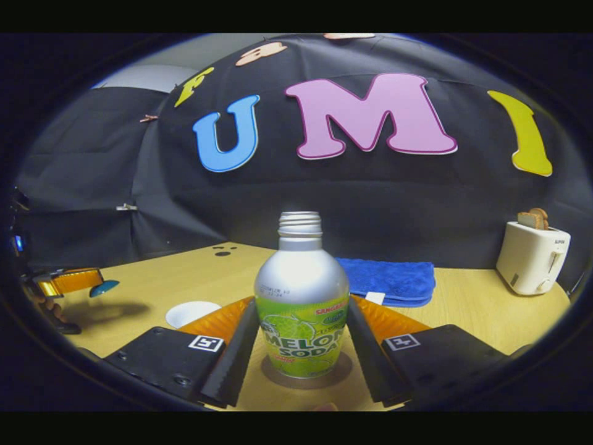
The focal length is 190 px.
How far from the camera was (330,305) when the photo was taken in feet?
0.331

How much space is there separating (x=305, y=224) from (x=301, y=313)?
2.43 inches

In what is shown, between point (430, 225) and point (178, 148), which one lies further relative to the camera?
point (178, 148)

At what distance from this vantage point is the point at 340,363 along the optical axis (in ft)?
0.460

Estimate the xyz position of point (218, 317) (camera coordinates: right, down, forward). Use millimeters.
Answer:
(-52, 70, 100)

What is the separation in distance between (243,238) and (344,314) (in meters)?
0.573

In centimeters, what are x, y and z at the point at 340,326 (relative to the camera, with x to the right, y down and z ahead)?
(3.1, 8.3, 11.0)

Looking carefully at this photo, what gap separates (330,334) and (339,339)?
0.019 meters

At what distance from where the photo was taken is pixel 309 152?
403 mm

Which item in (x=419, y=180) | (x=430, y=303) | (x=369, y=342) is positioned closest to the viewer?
(x=369, y=342)

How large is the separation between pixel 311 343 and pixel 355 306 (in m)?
0.044

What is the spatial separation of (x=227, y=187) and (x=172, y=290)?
0.381m

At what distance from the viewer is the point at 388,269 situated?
0.344 meters

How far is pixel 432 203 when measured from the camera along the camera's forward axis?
323 millimetres

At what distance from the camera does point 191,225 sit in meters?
0.674

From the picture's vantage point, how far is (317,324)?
9.8 cm

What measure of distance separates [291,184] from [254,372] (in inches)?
17.32

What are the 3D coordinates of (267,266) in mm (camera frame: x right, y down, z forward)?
(-19, 32, 118)

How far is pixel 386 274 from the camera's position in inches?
12.82

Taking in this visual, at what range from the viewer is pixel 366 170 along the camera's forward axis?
1.205 feet

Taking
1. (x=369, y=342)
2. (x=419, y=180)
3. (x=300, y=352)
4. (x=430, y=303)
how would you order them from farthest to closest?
(x=419, y=180) → (x=430, y=303) → (x=300, y=352) → (x=369, y=342)

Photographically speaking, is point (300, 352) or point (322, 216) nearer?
point (300, 352)

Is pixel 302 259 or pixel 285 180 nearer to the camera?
pixel 302 259
